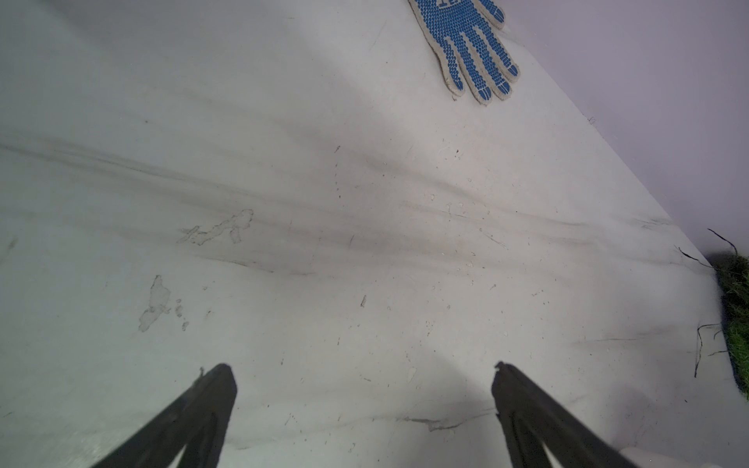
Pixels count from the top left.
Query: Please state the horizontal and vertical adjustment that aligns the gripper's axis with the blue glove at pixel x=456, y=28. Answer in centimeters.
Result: Go 10.3 cm to the right and 14.6 cm up.
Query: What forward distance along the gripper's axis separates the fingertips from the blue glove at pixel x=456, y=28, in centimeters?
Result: The blue glove at pixel x=456, y=28: 30.9 cm.
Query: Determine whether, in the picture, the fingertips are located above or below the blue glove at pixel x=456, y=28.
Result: The fingertips appear below the blue glove at pixel x=456, y=28 in the picture.
